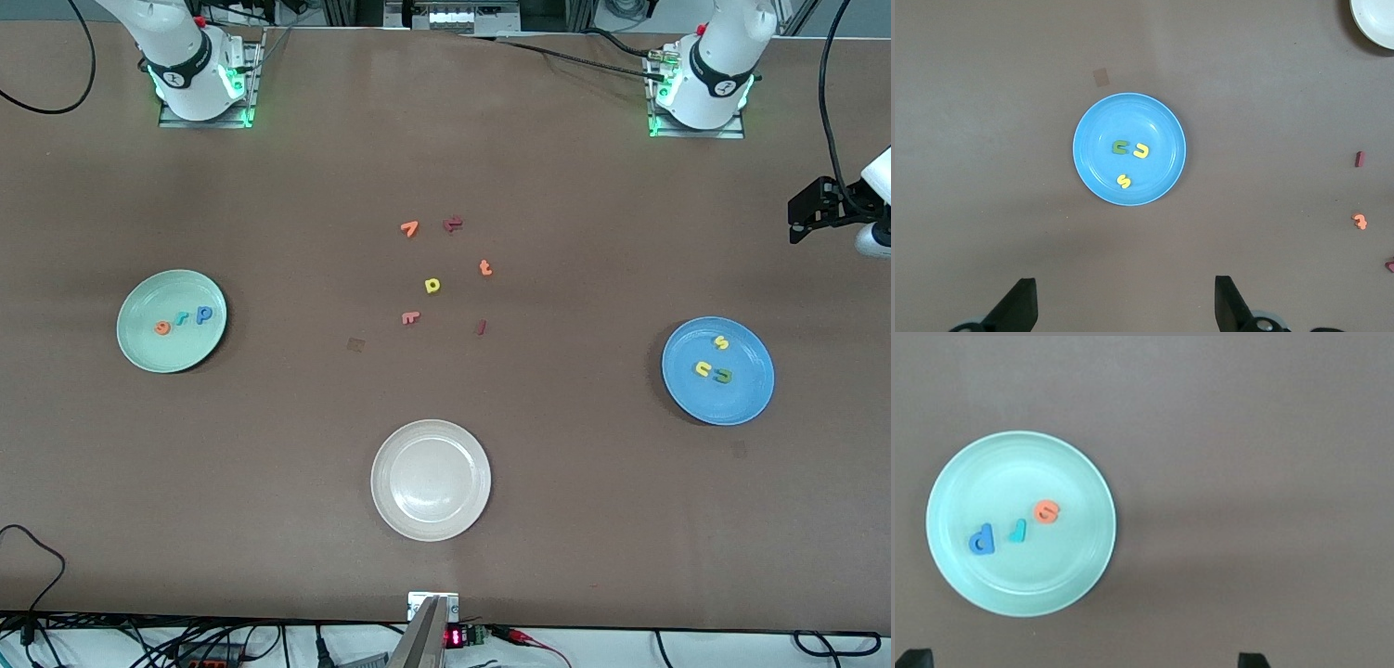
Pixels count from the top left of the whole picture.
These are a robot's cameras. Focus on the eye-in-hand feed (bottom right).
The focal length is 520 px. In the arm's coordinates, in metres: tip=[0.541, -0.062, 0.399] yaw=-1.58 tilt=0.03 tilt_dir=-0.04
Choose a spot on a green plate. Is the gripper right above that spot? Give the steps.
Green plate: pixel (1023, 584)
Where the gripper would land: (1111, 503)
Error right in the picture ≈ -0.098 m
Error up in the picture ≈ -0.092 m
Picture right, in the arm's axes = (cos(yaw), sin(yaw)) = (cos(-1.58), sin(-1.58)) = (-0.009, -1.000)
Picture up, in the arm's axes = (-sin(yaw), cos(yaw)) = (1.000, -0.009)
Move = error right * picture right + error up * picture up = -0.098 * (-0.009, -1.000) + (-0.092) * (1.000, -0.009) = (-0.091, 0.099) m
Target = tip + move = (0.541, -0.062) + (-0.091, 0.099) = (0.450, 0.037) m
Distance to move = sqrt((-0.091)^2 + 0.099^2) = 0.134 m
Lined up (within 0.02 m)? 0.134 >= 0.02, so no
